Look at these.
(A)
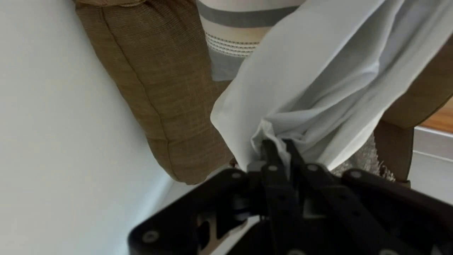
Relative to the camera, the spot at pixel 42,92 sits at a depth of 0.552 m.
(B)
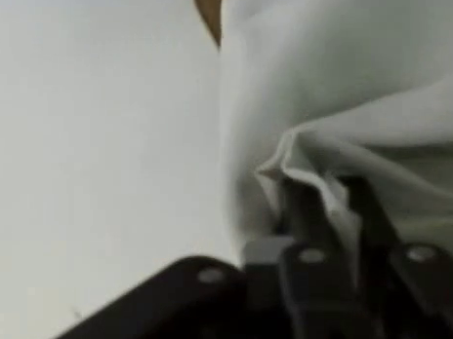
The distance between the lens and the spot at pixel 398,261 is 0.127 m.
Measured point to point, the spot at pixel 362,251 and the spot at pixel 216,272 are 0.034 m apart.
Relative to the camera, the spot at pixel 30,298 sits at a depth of 0.732 m.
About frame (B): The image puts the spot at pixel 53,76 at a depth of 0.840 m.
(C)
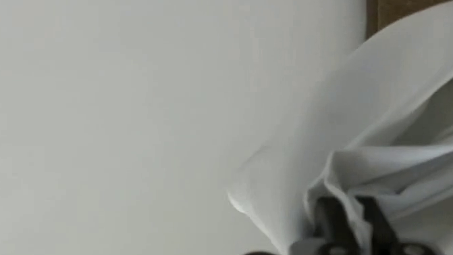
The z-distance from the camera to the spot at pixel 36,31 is 0.625 m.
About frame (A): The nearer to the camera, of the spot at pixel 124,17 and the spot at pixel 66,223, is the spot at pixel 124,17.
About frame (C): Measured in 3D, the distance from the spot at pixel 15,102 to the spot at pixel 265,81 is 0.369 m.
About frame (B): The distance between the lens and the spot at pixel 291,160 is 0.164 m.
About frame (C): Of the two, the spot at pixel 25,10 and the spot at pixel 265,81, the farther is the spot at pixel 265,81.
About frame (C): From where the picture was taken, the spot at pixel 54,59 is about 0.643 m away.
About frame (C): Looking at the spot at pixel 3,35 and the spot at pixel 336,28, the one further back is the spot at pixel 336,28.
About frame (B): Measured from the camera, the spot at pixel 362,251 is 0.140 m away.
